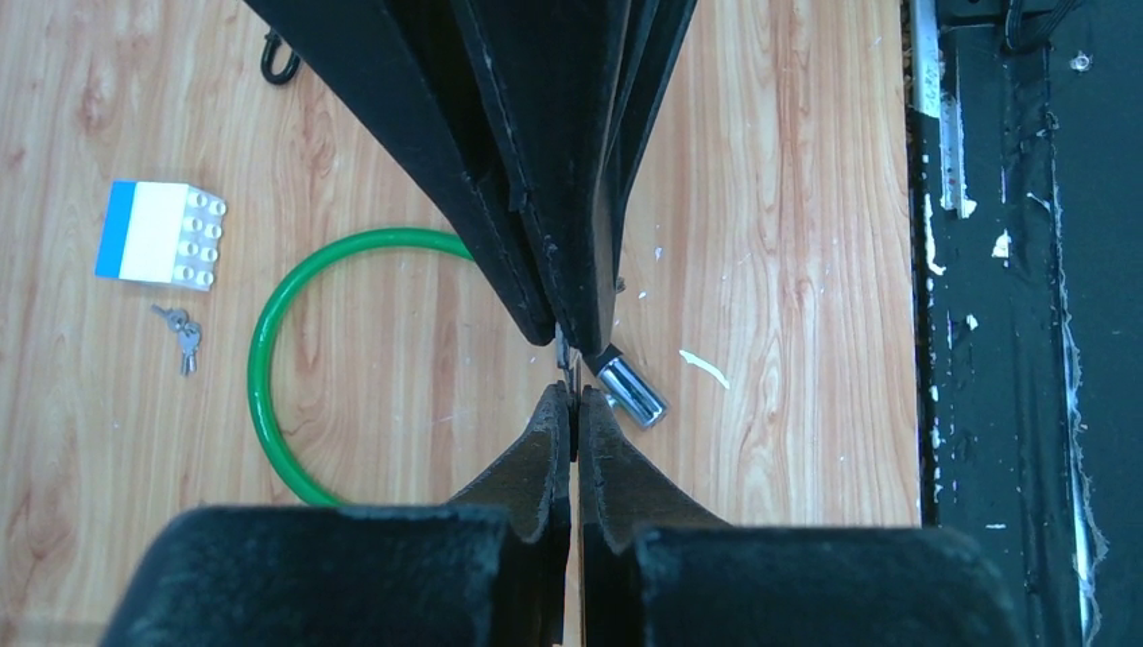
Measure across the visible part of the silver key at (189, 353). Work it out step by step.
Actual span: about 3.4 cm
Opposite edges: (189, 322), (189, 374)
Apparent span = 374 - 322 = 52 px
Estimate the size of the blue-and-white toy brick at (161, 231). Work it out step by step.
Actual span: about 6.4 cm
Opposite edges: (154, 282), (168, 184)
Apparent span = sqrt((168 - 154)^2 + (282 - 184)^2) = 99 px
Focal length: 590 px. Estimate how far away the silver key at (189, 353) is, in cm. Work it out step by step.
Depth = focal length * actual span / apparent span = 590 * 3.4 / 52 = 38.6 cm
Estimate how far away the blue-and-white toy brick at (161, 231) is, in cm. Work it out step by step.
Depth = focal length * actual span / apparent span = 590 * 6.4 / 99 = 38.1 cm
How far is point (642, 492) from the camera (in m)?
0.08
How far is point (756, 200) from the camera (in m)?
0.33
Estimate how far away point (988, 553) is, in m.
0.29
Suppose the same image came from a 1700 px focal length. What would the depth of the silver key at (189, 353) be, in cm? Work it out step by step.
Depth = focal length * actual span / apparent span = 1700 * 3.4 / 52 = 111.2 cm
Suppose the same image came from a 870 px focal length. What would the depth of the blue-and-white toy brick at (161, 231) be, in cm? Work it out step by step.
Depth = focal length * actual span / apparent span = 870 * 6.4 / 99 = 56.2 cm
